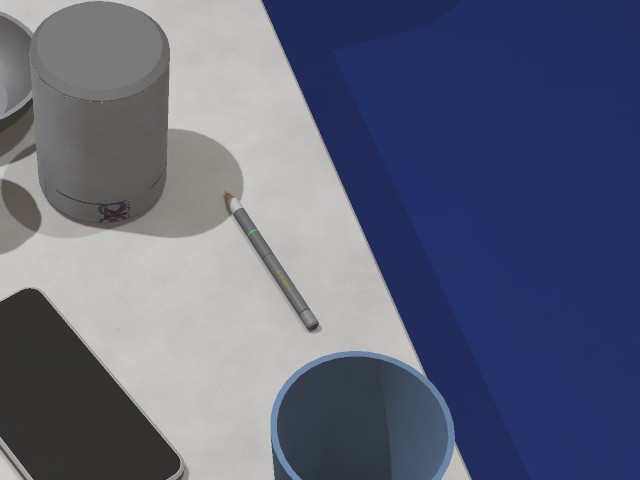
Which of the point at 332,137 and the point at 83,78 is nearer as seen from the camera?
the point at 83,78

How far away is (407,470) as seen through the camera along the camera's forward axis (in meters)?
0.738

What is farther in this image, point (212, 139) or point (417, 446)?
point (212, 139)

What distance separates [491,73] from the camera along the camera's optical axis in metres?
1.879

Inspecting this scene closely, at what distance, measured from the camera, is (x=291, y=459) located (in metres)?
0.735

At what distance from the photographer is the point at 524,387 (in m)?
1.598

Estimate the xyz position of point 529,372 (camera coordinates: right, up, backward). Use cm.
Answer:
(22.1, -14.0, -161.0)

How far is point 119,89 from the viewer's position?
2.591 feet

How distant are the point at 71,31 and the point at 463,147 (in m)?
1.032

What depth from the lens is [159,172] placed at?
34.08 inches

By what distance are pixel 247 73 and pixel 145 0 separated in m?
0.090

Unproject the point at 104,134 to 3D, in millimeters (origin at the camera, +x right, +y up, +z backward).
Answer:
(-114, 56, -809)

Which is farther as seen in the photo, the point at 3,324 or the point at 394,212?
the point at 394,212

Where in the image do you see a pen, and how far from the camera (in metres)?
(271, 262), 0.859 metres

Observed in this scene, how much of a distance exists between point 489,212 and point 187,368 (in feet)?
3.165

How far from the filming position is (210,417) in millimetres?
801

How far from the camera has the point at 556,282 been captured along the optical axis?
1.688 metres

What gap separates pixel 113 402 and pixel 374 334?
15.1cm
